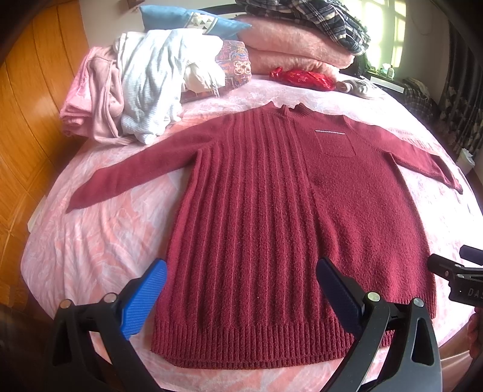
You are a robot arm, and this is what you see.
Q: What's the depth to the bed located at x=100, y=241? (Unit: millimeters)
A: Close to 301 millimeters.
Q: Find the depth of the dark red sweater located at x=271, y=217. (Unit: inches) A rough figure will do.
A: Its depth is about 11 inches.
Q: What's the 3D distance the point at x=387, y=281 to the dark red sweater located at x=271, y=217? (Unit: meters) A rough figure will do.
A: Estimated: 0.22 meters.
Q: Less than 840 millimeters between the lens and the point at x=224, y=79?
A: yep
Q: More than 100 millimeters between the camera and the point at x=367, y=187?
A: yep
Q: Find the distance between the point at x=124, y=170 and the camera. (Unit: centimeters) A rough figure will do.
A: Somewhere near 41 centimeters.
